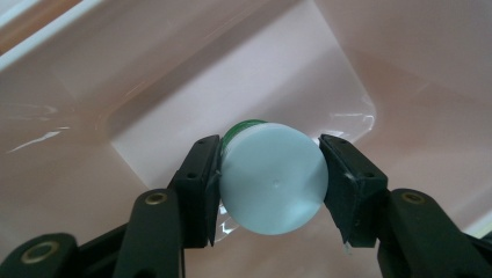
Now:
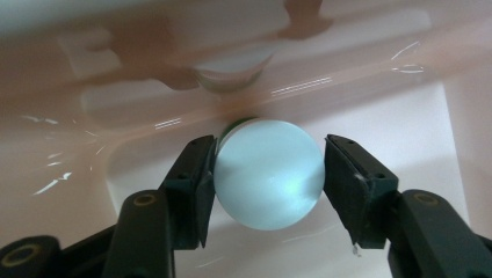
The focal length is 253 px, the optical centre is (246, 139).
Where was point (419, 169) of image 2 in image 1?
[317, 63]
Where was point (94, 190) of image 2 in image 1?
[107, 153]
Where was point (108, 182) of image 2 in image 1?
[113, 145]
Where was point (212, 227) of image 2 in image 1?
hidden
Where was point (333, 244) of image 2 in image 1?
hidden
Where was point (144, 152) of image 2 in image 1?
[127, 117]
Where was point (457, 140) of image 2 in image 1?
[337, 32]
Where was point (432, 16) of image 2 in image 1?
out of view
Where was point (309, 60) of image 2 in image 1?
[209, 16]
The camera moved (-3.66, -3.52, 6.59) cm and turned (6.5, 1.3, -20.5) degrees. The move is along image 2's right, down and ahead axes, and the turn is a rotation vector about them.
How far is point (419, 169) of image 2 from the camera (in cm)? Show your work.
In image 1: (317, 63)
Lens distortion: small
With the camera's turn undone = (317, 63) rotated by (-6.5, -1.3, 20.5) degrees = (326, 121)
Shift in x = 326 - 419 = -93 px
Pixels from centre = 326 - 246 = 80 px
Depth = (focal length * move right - pixels from centre * move ahead) / shift = (253 * (-3.66) - 80 * 6.59) / (-93) = (-925.98 - 527.2) / (-93) = -1453.18 / (-93) = 15.6 cm
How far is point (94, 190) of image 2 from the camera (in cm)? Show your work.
In image 1: (107, 153)
Lens distortion: small
With the camera's turn undone = (107, 153) rotated by (-6.5, -1.3, 20.5) degrees = (98, 130)
Shift in y = 130 - 190 = -60 px
Pixels from centre = 130 - 139 = -9 px
Depth = (focal length * move down - pixels from centre * move ahead) / shift = (253 * (-3.52) - (-9) * 6.59) / (-60) = (-890.56 - (-59.31)) / (-60) = -831.25 / (-60) = 13.9 cm
